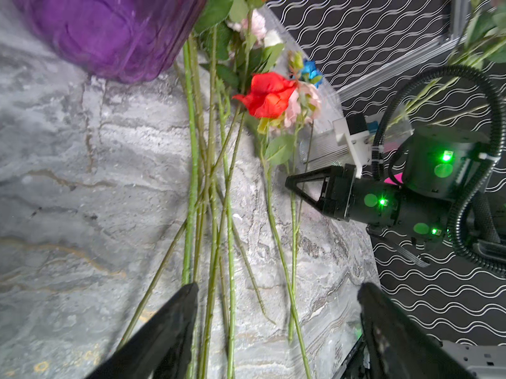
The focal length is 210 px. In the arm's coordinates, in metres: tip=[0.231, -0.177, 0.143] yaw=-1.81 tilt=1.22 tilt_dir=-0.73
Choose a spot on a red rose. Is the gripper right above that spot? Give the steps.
Red rose: at (265, 101)
Spot straight below the gripper: (147, 302)
Offset right in the image ≈ 0.051 m
Offset up in the image ≈ 0.200 m
Image right, in the arm's axes = (cos(yaw), sin(yaw)) = (cos(-1.81), sin(-1.81)) = (-0.237, -0.972)
Image up, in the arm's axes = (-sin(yaw), cos(yaw)) = (0.972, -0.237)
Move = offset right · image right + offset up · image up = 0.051 · (-0.237, -0.972) + 0.200 · (0.972, -0.237) = (0.182, -0.097) m
Target = tip + move = (0.231, -0.177) + (0.182, -0.097) = (0.413, -0.274) m
Distance to move = √(0.182² + (-0.097)²) = 0.206 m
Lined up (within 0.02 m)? 0.206 ≥ 0.02, so no
